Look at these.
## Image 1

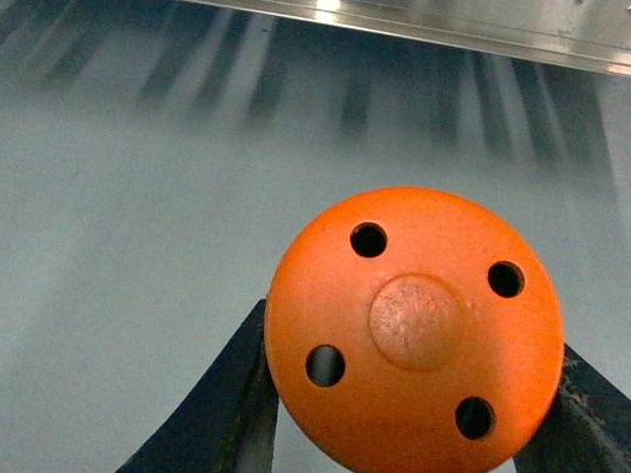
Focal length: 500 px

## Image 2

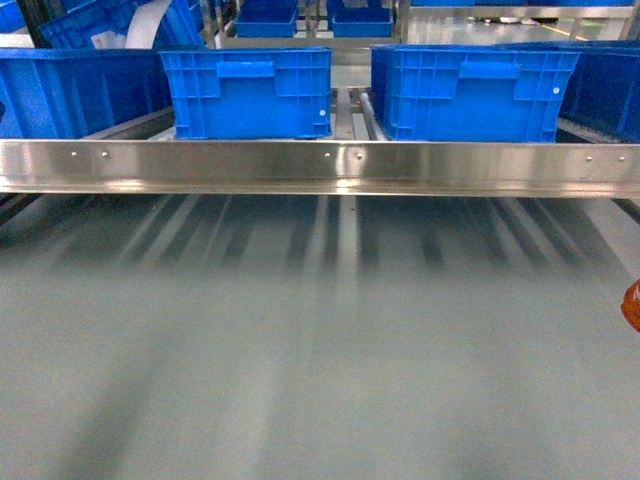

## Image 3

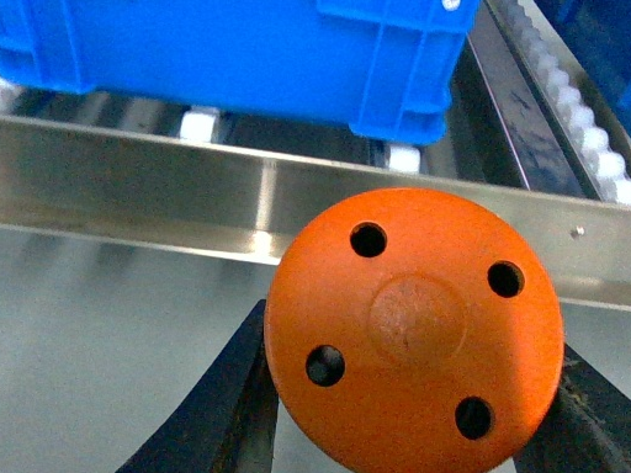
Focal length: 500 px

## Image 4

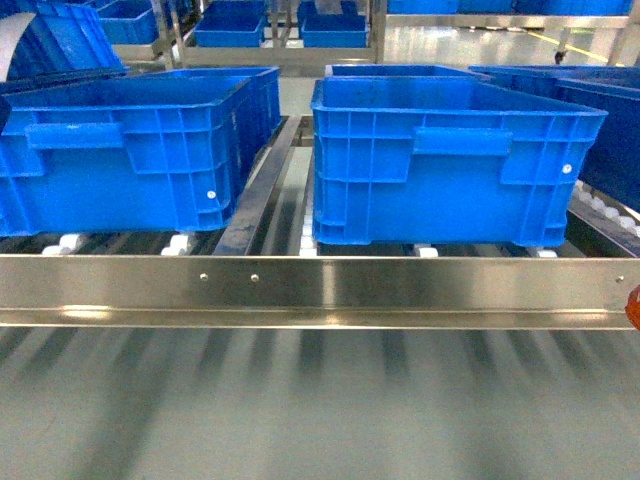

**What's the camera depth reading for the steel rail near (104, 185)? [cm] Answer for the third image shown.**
Approx. 29.3 cm.

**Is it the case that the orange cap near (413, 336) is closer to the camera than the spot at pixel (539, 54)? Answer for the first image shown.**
Yes.

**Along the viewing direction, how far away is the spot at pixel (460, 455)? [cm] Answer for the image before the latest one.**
Approx. 6.9 cm.

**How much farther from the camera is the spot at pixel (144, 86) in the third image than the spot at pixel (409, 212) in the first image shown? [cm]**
24.5 cm.

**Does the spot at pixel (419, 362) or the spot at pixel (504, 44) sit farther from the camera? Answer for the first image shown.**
The spot at pixel (504, 44).

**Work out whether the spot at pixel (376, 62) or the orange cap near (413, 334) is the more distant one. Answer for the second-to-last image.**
The spot at pixel (376, 62).

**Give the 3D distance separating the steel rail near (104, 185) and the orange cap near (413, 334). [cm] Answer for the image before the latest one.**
Approx. 26.6 cm.

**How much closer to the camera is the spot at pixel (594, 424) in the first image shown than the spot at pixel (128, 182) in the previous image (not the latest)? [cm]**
22.5 cm.

